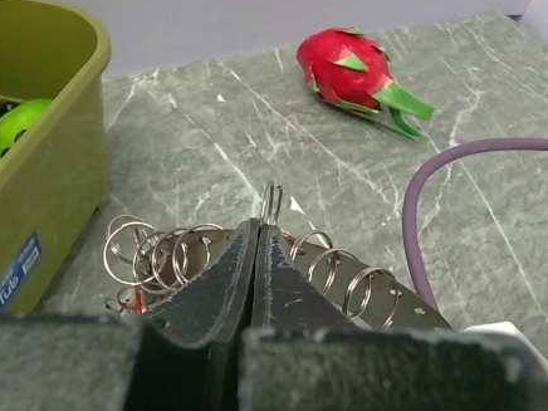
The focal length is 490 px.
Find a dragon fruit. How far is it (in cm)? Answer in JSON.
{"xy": [352, 73], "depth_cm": 56.9}
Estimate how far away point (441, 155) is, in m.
0.576
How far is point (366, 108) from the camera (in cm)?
58.9
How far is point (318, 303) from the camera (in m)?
0.087
